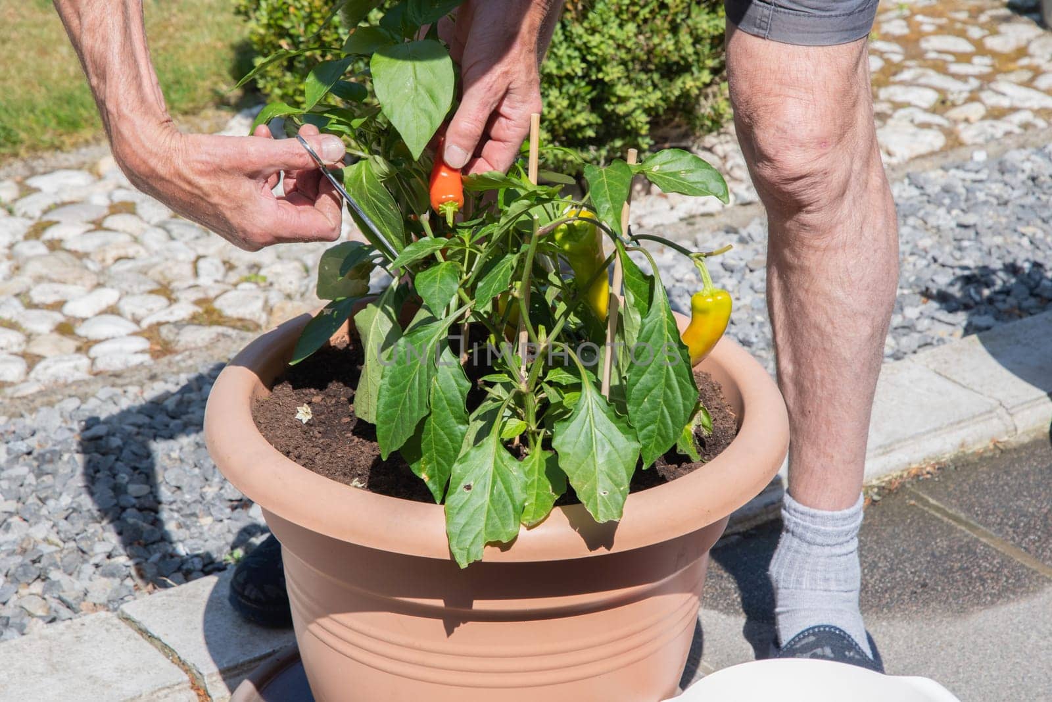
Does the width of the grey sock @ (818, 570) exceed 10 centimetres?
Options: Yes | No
No
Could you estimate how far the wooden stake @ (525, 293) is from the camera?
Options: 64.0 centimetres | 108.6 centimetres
108.6 centimetres
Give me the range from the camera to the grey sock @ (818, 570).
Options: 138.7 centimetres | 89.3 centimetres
138.7 centimetres
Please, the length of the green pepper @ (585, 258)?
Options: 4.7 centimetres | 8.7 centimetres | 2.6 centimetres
8.7 centimetres
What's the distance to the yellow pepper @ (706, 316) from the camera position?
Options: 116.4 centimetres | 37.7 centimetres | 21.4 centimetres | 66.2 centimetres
116.4 centimetres
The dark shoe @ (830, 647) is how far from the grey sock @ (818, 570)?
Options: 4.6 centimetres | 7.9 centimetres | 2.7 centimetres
7.9 centimetres
